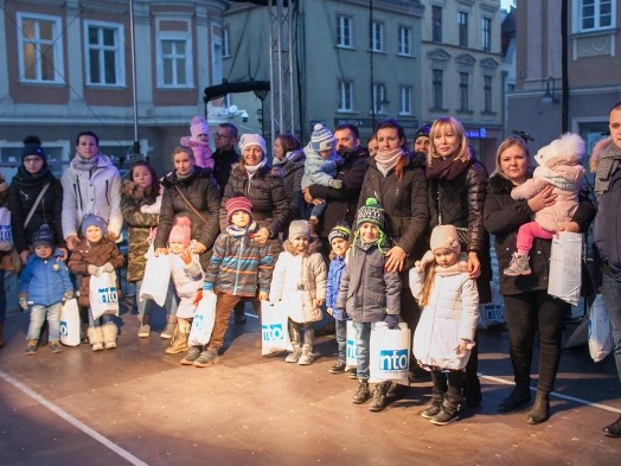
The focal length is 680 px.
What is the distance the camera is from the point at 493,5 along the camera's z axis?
42912mm

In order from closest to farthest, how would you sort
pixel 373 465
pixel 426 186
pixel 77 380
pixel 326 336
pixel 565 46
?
1. pixel 373 465
2. pixel 426 186
3. pixel 77 380
4. pixel 326 336
5. pixel 565 46

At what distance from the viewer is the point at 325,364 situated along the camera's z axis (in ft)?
19.5

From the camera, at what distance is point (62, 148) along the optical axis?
2335 cm

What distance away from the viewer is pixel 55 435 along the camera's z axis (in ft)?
15.3

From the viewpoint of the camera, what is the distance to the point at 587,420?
4382 millimetres

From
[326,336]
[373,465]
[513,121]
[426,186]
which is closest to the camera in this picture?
[373,465]

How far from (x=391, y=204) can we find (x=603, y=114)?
1578 cm

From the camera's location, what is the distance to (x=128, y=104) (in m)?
24.9

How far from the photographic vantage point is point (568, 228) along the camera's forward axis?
4.02m

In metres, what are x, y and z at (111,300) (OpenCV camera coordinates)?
(-1.84, 0.63, 6.68)

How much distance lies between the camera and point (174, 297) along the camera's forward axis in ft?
22.5

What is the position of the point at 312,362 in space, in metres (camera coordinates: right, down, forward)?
(0.02, 1.12, 6.01)

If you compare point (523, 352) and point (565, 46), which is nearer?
point (523, 352)

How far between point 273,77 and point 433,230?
6.56m

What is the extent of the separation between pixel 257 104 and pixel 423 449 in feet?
93.6

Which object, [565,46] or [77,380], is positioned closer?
[77,380]

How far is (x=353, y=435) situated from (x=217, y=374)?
1.79m

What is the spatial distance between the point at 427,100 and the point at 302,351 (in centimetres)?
3412

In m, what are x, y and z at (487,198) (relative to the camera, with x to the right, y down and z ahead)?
(1.15, -0.22, 4.36)

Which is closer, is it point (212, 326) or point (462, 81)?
point (212, 326)

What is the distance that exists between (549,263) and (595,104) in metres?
16.3

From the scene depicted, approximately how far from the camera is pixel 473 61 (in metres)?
41.0
